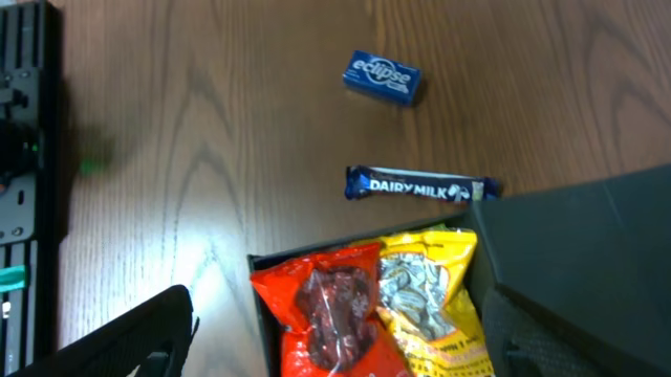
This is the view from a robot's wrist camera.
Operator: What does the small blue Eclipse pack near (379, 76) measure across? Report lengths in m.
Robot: Probably around 0.040 meters.
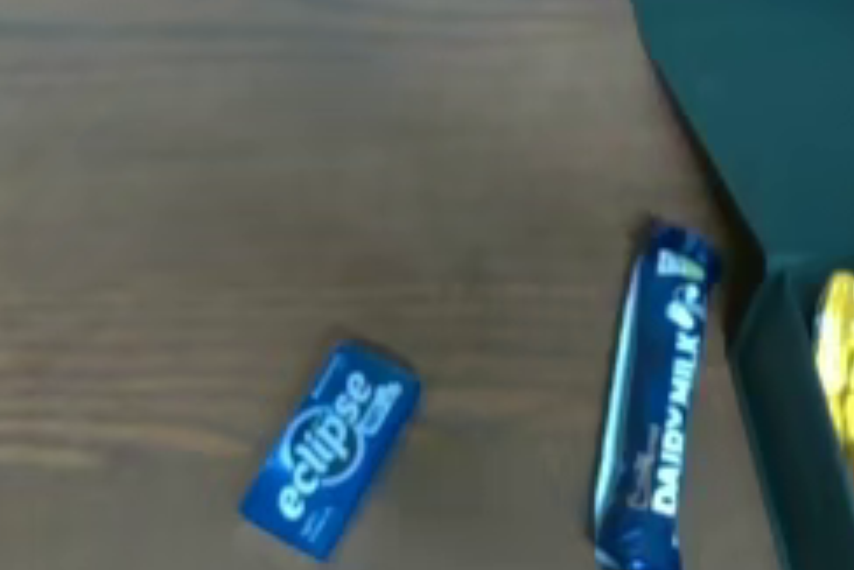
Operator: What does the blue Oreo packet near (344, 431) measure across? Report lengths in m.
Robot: Probably around 0.039 meters.
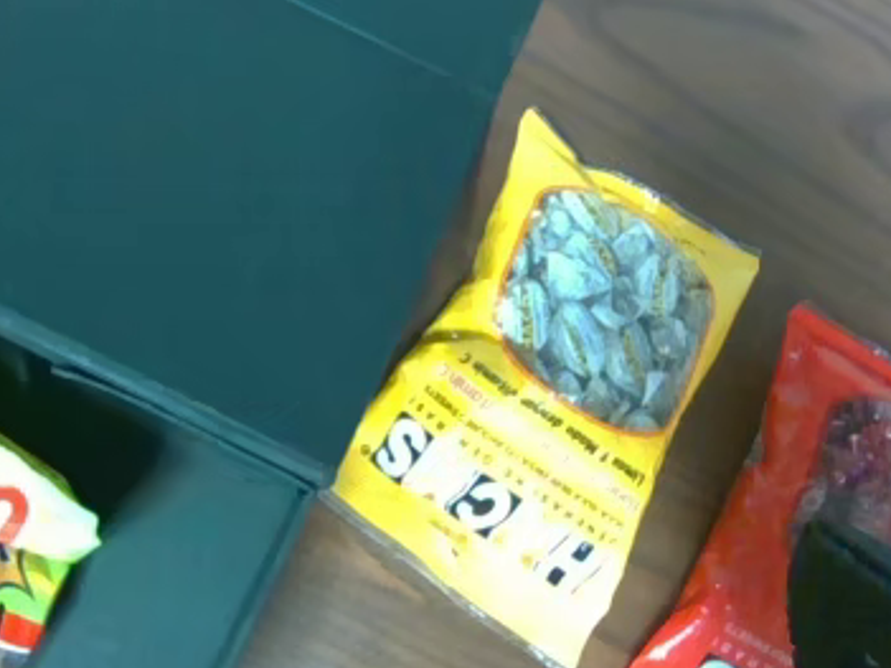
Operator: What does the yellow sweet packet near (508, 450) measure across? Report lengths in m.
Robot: Probably around 0.091 meters.
